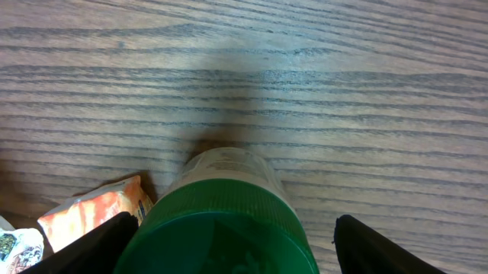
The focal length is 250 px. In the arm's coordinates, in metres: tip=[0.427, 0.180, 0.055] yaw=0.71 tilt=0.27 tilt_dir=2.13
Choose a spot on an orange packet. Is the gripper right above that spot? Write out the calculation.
Orange packet: pixel (87, 210)
Going straight down, the gripper lands at: (241, 226)
Offset right in the picture ≈ -0.079 m
Offset up in the picture ≈ -0.010 m (measured in the arm's xy plane; from this camera angle, the point appears above the landing spot)
Picture right, in the arm's axes = (cos(yaw), sin(yaw)) = (cos(0.71), sin(0.71)) = (0.758, 0.652)
Picture up, in the arm's axes = (-sin(yaw), cos(yaw)) = (-0.652, 0.758)
Move = offset right × picture right + offset up × picture up = -0.079 × (0.758, 0.652) + (-0.010) × (-0.652, 0.758) = (-0.053, -0.059) m
Target = tip + move = (0.427, 0.180) + (-0.053, -0.059) = (0.374, 0.121) m
Length of the move = √((-0.053)² + (-0.059)²) = 0.079 m
Lined up (within 0.02 m)? 0.079 ≥ 0.02, so no
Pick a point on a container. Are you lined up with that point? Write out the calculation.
Container: pixel (221, 227)
Going straight down, the gripper lands at: (241, 226)
Offset right in the picture ≈ -0.006 m
Offset up in the picture ≈ 0.014 m
Picture right, in the arm's axes = (cos(yaw), sin(yaw)) = (cos(0.71), sin(0.71)) = (0.758, 0.652)
Picture up, in the arm's axes = (-sin(yaw), cos(yaw)) = (-0.652, 0.758)
Move = offset right × picture right + offset up × picture up = -0.006 × (0.758, 0.652) + 0.014 × (-0.652, 0.758) = (-0.014, 0.007) m
Target = tip + move = (0.427, 0.180) + (-0.014, 0.007) = (0.413, 0.187) m
Length of the move = √((-0.014)² + 0.007²) = 0.016 m
Lined up (within 0.02 m)? 0.016 < 0.02, so yes
